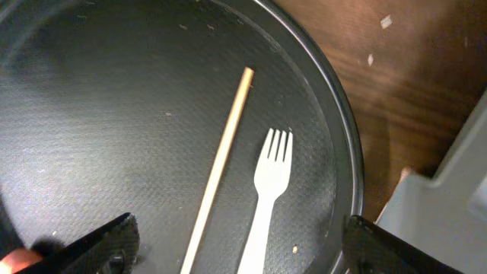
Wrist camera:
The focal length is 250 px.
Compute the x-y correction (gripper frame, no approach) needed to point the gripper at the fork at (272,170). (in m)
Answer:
Move the gripper 0.025 metres to the right and 0.039 metres down.
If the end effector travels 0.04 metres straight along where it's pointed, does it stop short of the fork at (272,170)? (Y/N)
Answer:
Y
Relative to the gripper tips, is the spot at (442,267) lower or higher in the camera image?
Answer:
The spot at (442,267) is lower in the camera image.
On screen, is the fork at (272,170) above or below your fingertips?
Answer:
In the image, the fork at (272,170) is above the fingertips.
